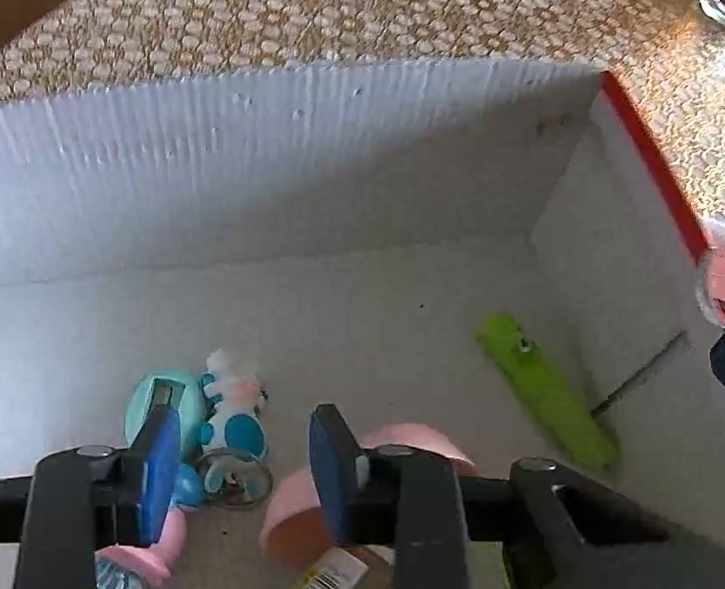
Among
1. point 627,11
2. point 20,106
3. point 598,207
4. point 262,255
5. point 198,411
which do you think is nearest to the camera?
point 20,106

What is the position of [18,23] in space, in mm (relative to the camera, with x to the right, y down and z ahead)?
(-663, -539, 1076)

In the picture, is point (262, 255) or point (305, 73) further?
point (262, 255)

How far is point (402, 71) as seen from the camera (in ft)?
0.72

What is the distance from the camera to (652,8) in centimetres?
46.9

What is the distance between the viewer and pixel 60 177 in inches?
8.57

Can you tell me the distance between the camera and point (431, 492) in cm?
9.5

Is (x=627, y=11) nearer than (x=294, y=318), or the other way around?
(x=294, y=318)

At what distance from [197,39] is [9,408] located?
9.78 inches

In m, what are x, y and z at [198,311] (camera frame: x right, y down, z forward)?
(-0.070, 0.007, 0.274)

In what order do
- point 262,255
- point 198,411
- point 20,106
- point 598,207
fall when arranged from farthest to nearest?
1. point 262,255
2. point 598,207
3. point 198,411
4. point 20,106

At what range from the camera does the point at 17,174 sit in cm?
21.1

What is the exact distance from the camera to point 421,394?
0.27m

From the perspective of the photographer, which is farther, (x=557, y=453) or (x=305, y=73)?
(x=557, y=453)

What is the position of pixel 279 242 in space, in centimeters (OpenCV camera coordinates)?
(-3.6, -2.3, 28.3)

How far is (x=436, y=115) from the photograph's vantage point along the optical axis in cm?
23.9

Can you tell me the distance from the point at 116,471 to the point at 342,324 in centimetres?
18.2

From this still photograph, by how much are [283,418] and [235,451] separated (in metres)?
0.03

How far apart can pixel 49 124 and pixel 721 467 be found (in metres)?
0.26

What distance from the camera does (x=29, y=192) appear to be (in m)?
0.22

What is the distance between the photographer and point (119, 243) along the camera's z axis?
258 mm

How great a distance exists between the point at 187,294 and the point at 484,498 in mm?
202

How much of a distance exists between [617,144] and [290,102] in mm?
127
